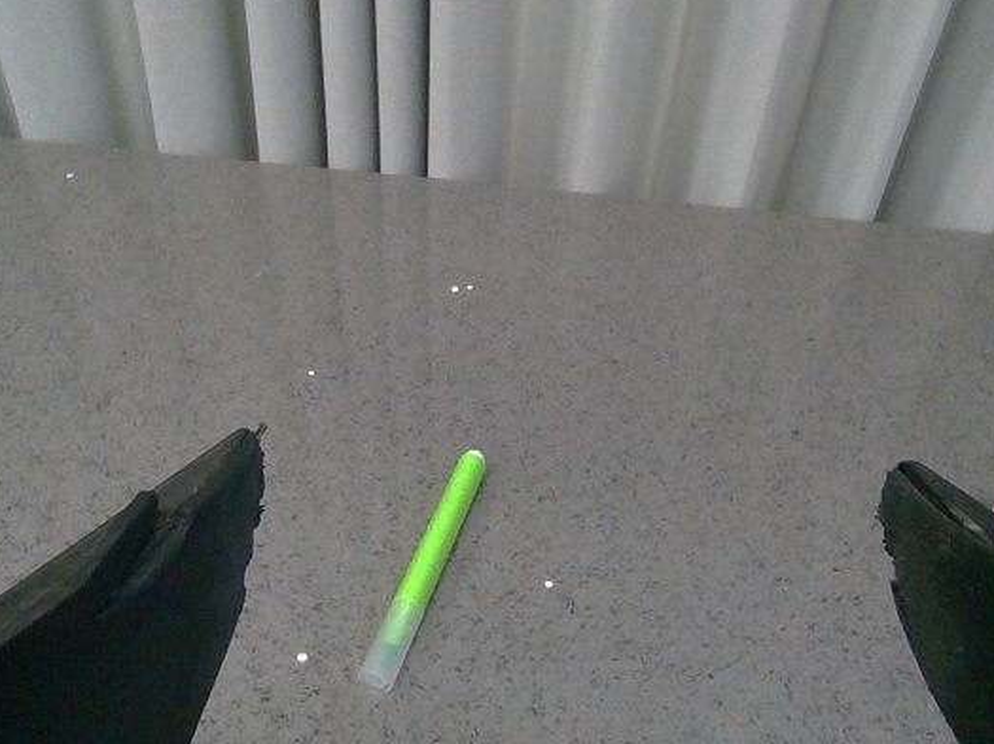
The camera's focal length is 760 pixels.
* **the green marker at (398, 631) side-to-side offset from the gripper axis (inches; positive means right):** -2.1
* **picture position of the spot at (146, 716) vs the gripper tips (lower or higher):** lower
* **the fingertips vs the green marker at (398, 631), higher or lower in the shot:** higher
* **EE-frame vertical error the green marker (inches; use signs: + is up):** -8.5
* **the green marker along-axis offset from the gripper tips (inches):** 5.2
